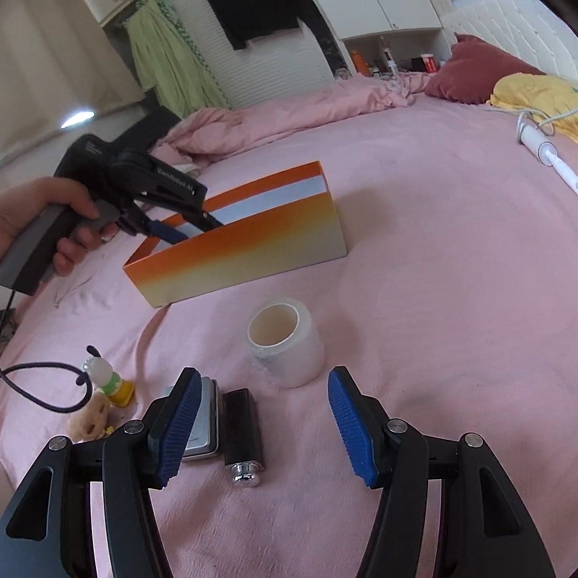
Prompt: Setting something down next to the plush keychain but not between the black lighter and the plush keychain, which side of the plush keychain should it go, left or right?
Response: Left

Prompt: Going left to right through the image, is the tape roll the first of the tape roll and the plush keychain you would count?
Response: No

